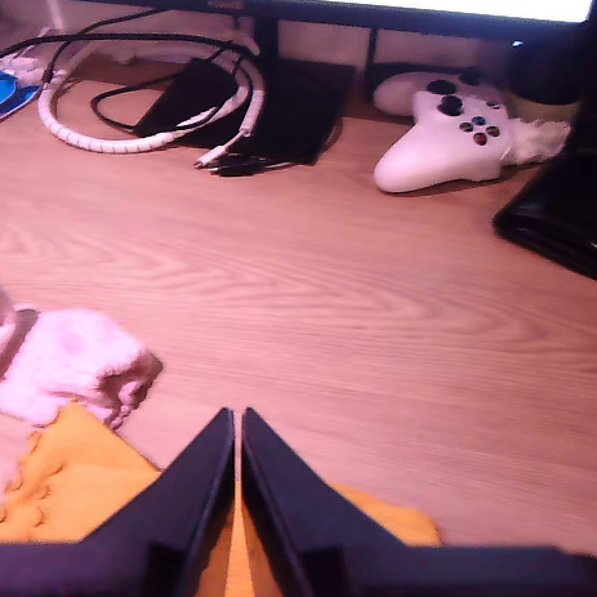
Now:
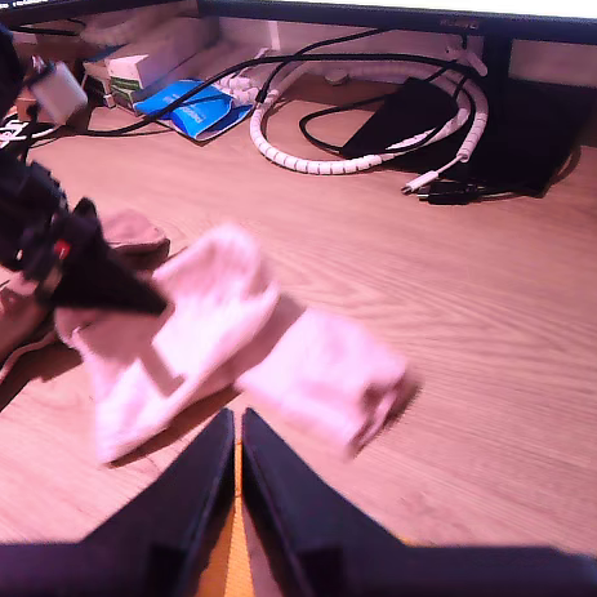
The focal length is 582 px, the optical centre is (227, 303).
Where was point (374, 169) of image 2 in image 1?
[167, 146]
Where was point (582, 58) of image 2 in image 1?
[338, 39]
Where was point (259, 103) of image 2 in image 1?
[46, 84]
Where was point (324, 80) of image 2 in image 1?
[112, 60]
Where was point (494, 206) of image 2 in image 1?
[275, 176]
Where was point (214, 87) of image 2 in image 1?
out of view
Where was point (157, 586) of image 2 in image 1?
on the gripper
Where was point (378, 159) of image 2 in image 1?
[170, 136]
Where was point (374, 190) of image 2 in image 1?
[169, 166]
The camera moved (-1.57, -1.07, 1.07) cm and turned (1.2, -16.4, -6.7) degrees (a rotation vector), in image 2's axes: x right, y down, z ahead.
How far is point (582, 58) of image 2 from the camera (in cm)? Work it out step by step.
Same point in image 1: (338, 39)
Lens distortion: small
Corrected for the turn = (338, 39) rotated by (-1.2, 16.4, 6.7) degrees = (558, 52)
Shift in x = 558 - 582 = -24 px
Pixels from centre = 558 - 227 = 331 px
Depth = (focal length * move right - pixels from centre * move ahead) / shift = (582 * (-1.57) - 331 * 1.07) / (-24) = (-913.74 - 354.17) / (-24) = -1267.91 / (-24) = 52.8 cm
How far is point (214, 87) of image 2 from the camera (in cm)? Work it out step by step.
Same point in image 1: out of view, so can't triangulate
Estimated depth ~ 65.2 cm
